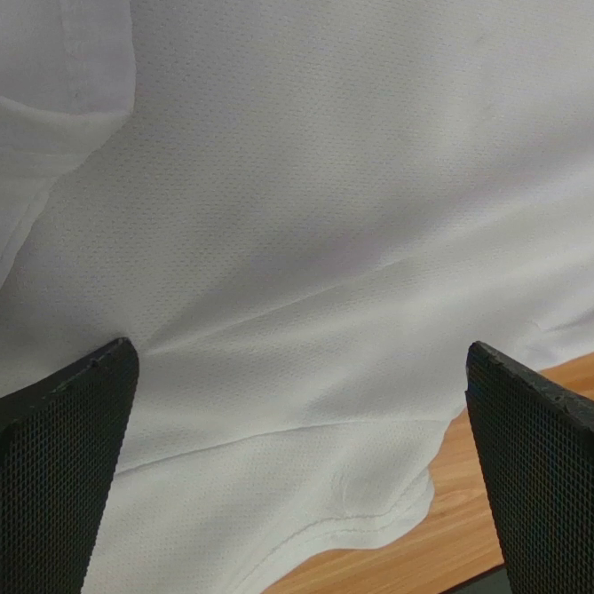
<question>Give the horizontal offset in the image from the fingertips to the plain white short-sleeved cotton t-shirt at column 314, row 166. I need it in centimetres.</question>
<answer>0.4 cm to the right.</answer>
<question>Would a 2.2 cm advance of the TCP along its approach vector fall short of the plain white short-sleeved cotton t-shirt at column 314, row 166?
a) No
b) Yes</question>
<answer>b</answer>
